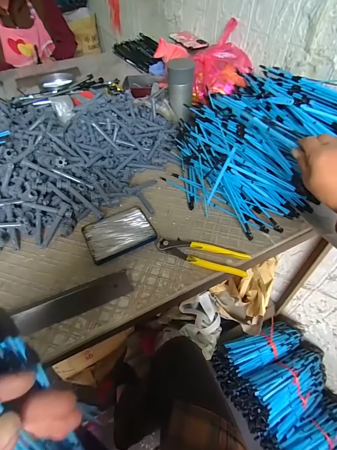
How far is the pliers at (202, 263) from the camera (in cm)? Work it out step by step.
Edge pixels: (156, 247), (245, 271)
Real size across the line of sight ≈ 17.0 cm
Size in the image = √((245 - 156)² + (271 - 247)²) = 92 px
Focal length ≈ 260 px
Depth = focal length × real size / size in the image = 260 × 17.0 / 92 = 48.0 cm
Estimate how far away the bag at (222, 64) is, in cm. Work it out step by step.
Edge pixels: (231, 18), (231, 92)
Real size across the line of sight ≈ 21.7 cm
Size in the image = 92 - 18 = 74 px
Depth = focal length × real size / size in the image = 260 × 21.7 / 74 = 76.2 cm
